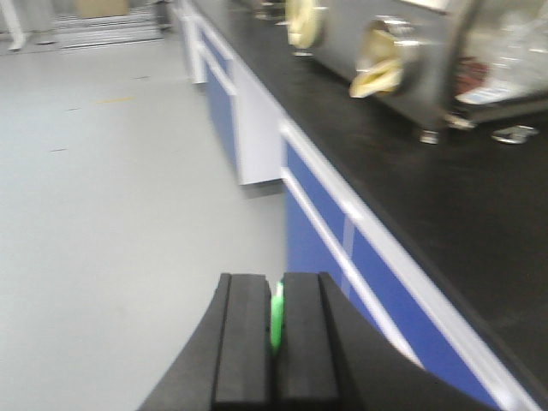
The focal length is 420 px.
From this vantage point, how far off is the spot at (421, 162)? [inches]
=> I'd estimate 28.8 in.
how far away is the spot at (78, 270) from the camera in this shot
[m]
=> About 1.582 m from the camera.
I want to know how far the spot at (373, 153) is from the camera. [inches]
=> 30.1 in.
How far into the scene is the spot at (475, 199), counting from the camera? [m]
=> It's about 0.638 m away.
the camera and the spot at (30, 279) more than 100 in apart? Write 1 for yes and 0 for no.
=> 0
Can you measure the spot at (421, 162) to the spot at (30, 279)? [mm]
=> About 1451 mm.
